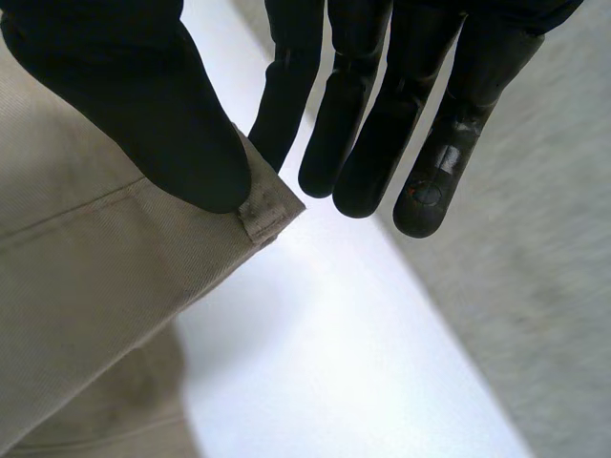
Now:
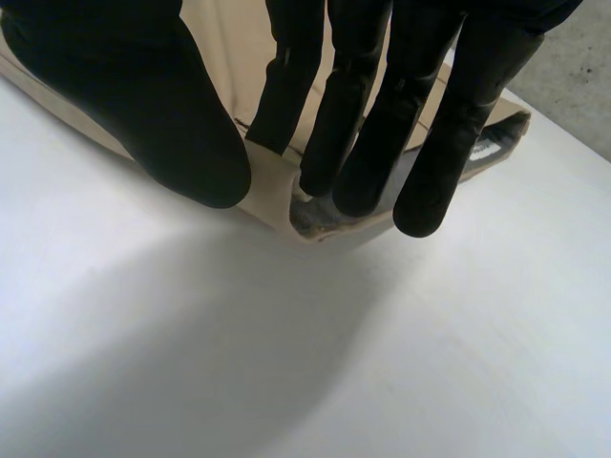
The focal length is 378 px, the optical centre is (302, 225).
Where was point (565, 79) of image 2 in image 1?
hidden
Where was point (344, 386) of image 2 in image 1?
out of view
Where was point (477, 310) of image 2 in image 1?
out of view
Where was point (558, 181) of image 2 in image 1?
[366, 335]
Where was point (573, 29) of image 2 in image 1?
hidden
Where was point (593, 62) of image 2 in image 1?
hidden
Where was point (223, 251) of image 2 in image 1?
out of view
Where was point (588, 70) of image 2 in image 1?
hidden
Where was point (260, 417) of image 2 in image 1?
out of view
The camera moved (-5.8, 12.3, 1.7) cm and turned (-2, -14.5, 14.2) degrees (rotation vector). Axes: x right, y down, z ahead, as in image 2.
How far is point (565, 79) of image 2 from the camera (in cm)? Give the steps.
In image 1: hidden, so can't triangulate
Depth ≈ 55.6 cm
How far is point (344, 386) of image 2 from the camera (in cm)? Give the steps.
In image 1: out of view, so can't triangulate
Depth ≈ 14.4 cm
